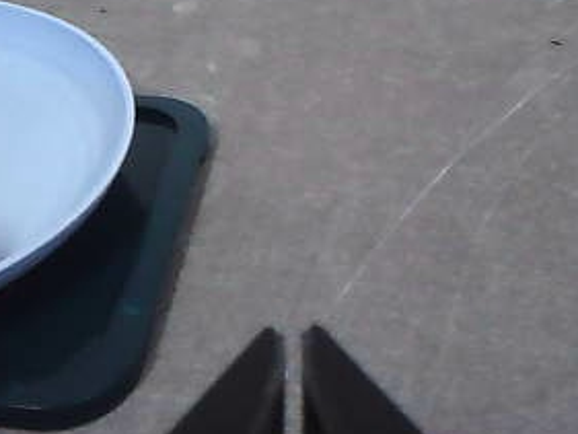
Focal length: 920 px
How far away does point x=245, y=155 sit from the point where this was shot?
36.6cm.
Quick one: depth of point x=531, y=110?
40.1cm.
Could you check which is nearer to the camera, point x=525, y=270 or point x=212, y=11?
Point x=525, y=270.
What's the extra depth of point x=182, y=155 beyond point x=416, y=328?
5.6cm.
Range to point x=155, y=249?
31.0cm.
how far away is point x=212, y=11 from point x=182, y=155
14.0cm.
